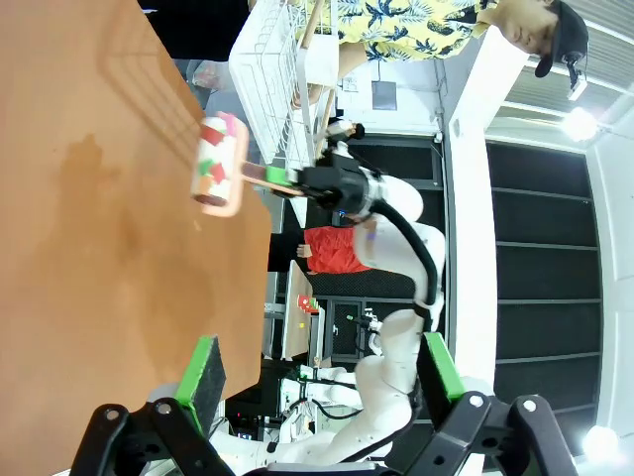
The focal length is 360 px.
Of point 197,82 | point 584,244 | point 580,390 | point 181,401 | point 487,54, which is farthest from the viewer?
point 584,244

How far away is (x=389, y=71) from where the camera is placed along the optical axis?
3.453 meters

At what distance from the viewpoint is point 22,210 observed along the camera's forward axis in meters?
0.247

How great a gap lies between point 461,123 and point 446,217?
0.955 metres

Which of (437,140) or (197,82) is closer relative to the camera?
(197,82)

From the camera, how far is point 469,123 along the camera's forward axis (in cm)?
317.8

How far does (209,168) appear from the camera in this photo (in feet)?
1.349

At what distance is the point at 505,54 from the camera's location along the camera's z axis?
85.75 inches

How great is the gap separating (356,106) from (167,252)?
10.460 ft

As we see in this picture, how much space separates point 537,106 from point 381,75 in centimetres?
167.8

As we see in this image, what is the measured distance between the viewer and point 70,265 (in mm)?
320

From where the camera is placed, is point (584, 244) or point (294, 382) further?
point (584, 244)

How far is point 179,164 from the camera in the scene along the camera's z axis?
22.65 inches

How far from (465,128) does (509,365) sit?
2.362 m

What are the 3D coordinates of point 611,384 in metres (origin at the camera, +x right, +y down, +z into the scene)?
(2.915, 1.391, 2.475)

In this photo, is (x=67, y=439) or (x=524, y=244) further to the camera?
(x=524, y=244)

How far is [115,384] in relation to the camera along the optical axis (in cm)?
38.8

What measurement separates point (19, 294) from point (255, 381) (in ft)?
3.129

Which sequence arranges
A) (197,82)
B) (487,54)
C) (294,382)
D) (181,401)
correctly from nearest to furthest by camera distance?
1. (181,401)
2. (197,82)
3. (294,382)
4. (487,54)

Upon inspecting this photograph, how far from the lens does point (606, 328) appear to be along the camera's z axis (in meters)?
2.747

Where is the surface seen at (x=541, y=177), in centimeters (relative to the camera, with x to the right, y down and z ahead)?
(242.7, -71.6, 331.5)

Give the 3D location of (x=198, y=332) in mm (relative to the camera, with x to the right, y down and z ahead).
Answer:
(-233, 176, 670)

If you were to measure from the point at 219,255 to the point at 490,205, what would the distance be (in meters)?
3.119
